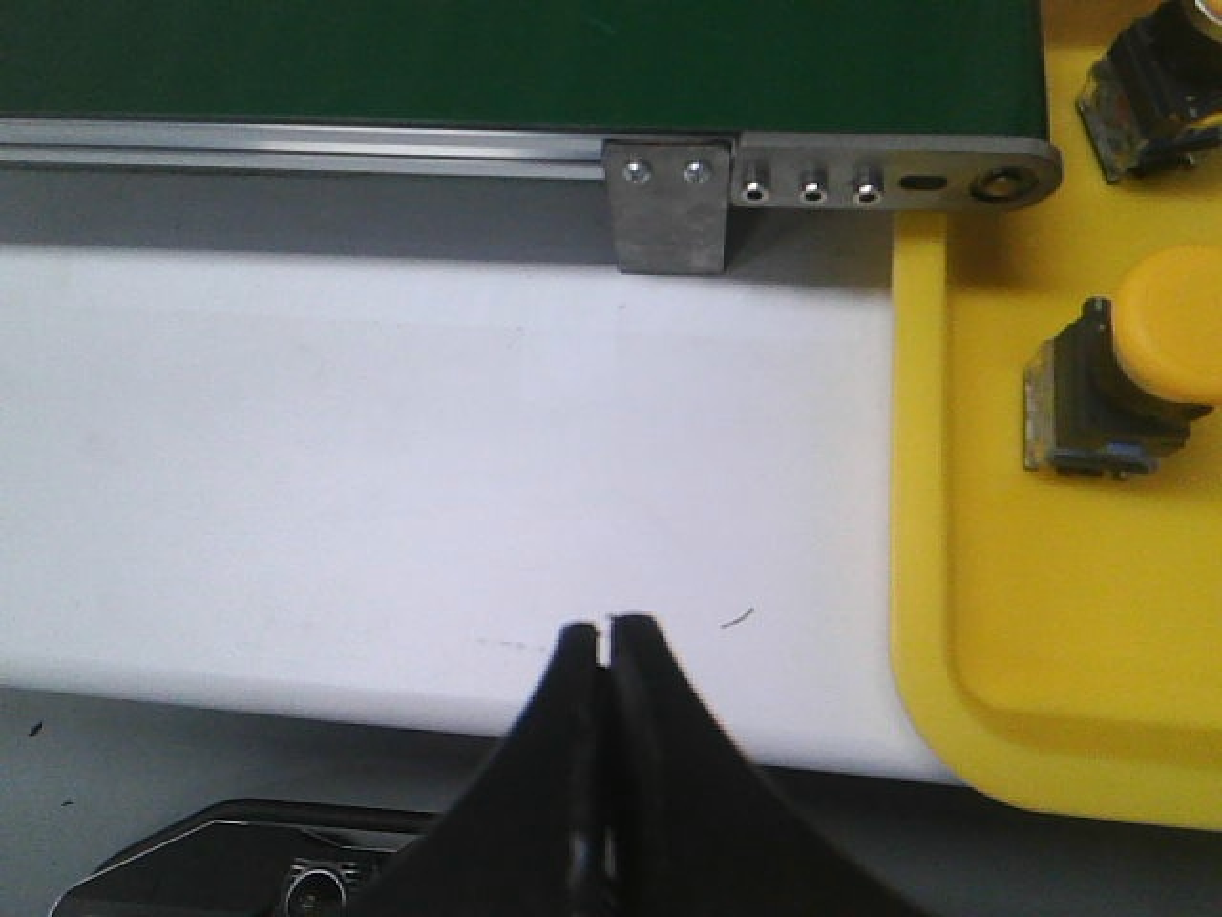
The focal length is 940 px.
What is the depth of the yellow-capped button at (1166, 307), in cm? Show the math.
Physical size ≈ 3.4 cm
Endpoints: (1166, 251), (1166, 398)
Apparent size = 398 - 251 = 147 px
Depth = focal length × physical size / apparent size = 940 × 3.4 / 147 = 21.7 cm
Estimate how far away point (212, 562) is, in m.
0.28
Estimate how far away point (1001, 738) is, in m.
0.23
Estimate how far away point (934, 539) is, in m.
0.24
